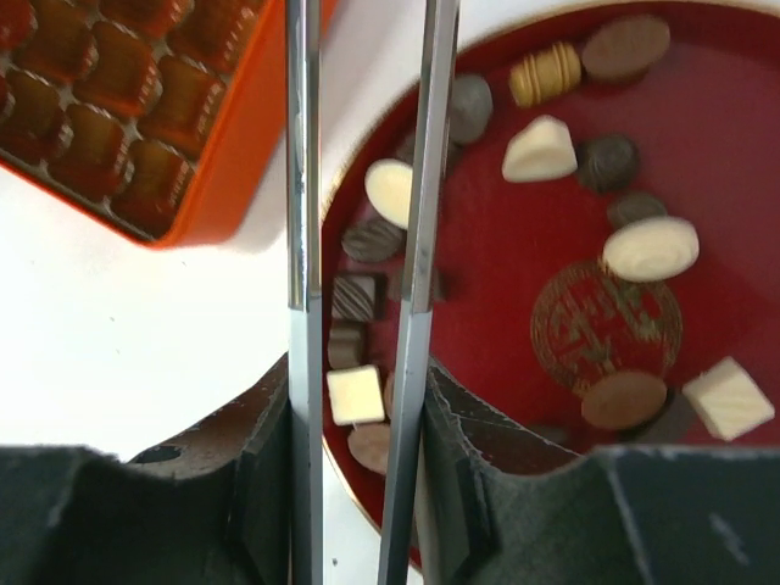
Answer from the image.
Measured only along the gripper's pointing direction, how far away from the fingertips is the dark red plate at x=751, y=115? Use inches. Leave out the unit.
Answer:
5.3
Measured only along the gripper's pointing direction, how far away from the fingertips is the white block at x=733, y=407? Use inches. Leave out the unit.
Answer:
1.0
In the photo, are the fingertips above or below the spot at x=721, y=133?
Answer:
below
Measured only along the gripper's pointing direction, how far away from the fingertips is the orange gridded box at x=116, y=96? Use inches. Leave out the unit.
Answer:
7.2
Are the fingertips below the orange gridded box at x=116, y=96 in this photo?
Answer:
yes
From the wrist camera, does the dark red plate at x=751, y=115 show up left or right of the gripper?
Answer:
right
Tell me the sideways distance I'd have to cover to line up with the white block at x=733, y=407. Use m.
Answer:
right: 0.167
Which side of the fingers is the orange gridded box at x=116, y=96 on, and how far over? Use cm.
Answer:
left: 13.3
